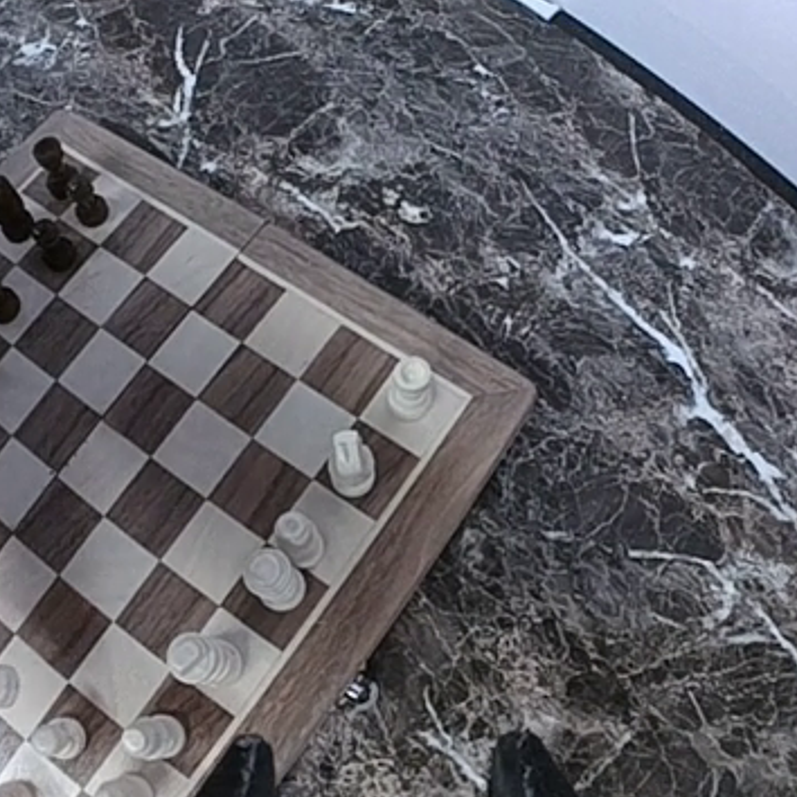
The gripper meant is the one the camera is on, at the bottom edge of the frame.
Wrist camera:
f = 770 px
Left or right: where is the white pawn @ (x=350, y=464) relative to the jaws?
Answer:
I'd say left.
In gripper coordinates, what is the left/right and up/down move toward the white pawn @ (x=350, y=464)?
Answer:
Go 1.3cm left and 6.5cm down.
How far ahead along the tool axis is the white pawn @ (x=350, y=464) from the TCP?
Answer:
About 18.2cm along the axis.
